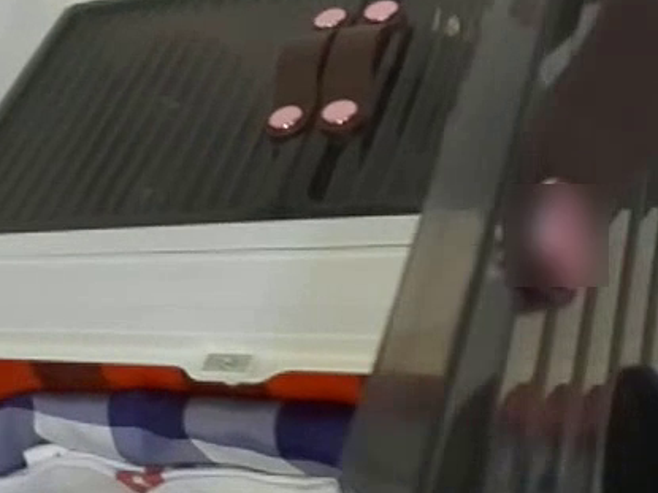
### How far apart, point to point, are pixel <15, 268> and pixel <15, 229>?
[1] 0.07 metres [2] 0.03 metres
2

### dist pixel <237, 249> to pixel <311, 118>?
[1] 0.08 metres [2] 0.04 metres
1

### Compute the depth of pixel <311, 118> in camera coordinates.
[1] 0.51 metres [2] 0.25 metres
1

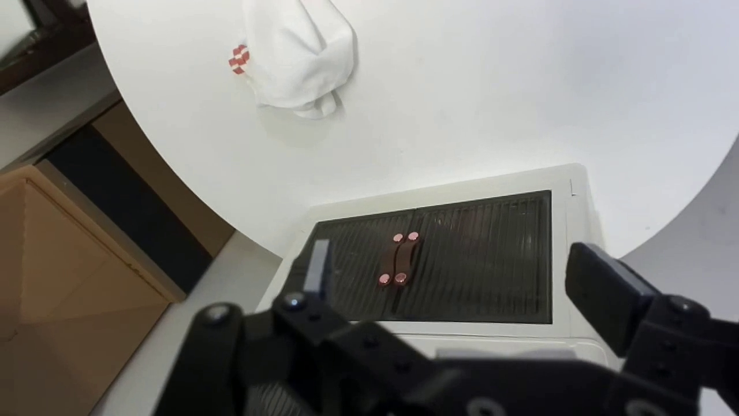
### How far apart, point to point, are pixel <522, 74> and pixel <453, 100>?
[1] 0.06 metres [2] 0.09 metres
2

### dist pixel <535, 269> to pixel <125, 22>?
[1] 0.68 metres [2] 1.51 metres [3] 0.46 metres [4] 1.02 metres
1

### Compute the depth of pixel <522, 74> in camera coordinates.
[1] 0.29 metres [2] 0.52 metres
2

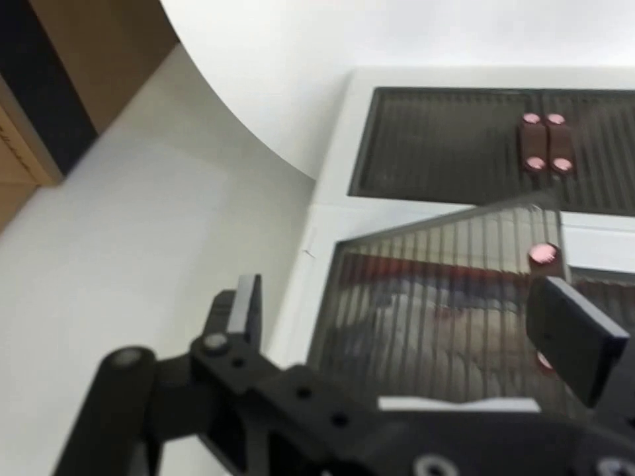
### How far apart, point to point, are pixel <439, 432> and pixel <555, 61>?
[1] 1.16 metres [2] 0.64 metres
2

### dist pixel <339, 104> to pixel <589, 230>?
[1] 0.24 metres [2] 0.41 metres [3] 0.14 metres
2

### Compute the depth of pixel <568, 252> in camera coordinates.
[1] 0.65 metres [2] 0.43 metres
2

